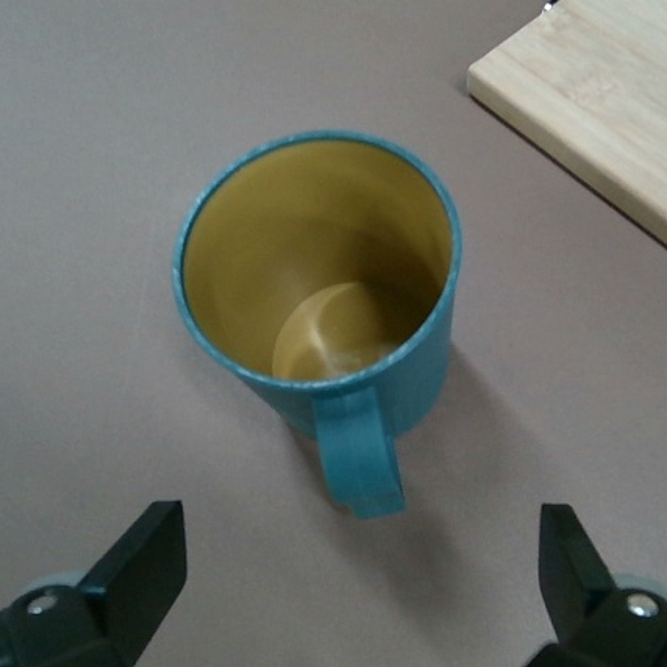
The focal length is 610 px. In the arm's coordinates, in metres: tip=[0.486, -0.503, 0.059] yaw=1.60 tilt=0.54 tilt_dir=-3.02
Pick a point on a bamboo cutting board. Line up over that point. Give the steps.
Bamboo cutting board: pixel (630, 80)
Going straight down, the gripper lands at: (383, 555)
Offset right in the image ≈ 0.122 m
Offset up in the image ≈ 0.211 m
Image right, in the arm's axes = (cos(yaw), sin(yaw)) = (cos(1.60), sin(1.60)) = (-0.029, 1.000)
Image up, in the arm's axes = (-sin(yaw), cos(yaw)) = (-1.000, -0.029)
Move = offset right · image right + offset up · image up = 0.122 · (-0.029, 1.000) + 0.211 · (-1.000, -0.029) = (-0.215, 0.116) m
New position = tip + move = (0.486, -0.503) + (-0.215, 0.116) = (0.271, -0.387) m
Length of the move = √((-0.215)² + 0.116²) = 0.244 m
Lined up before moving (within 0.02 m)? 0.244 ≥ 0.02, so no
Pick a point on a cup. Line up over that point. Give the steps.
Cup: pixel (317, 260)
Going straight down, the gripper lands at: (383, 555)
Offset right in the image ≈ -0.025 m
Offset up in the image ≈ 0.110 m
Image right, in the arm's axes = (cos(yaw), sin(yaw)) = (cos(1.60), sin(1.60)) = (-0.029, 1.000)
Image up, in the arm's axes = (-sin(yaw), cos(yaw)) = (-1.000, -0.029)
Move = offset right · image right + offset up · image up = -0.025 · (-0.029, 1.000) + 0.110 · (-1.000, -0.029) = (-0.109, -0.028) m
New position = tip + move = (0.486, -0.503) + (-0.109, -0.028) = (0.377, -0.531) m
Length of the move = √((-0.109)² + (-0.028)²) = 0.113 m
Lined up before moving (within 0.02 m)? 0.113 ≥ 0.02, so no
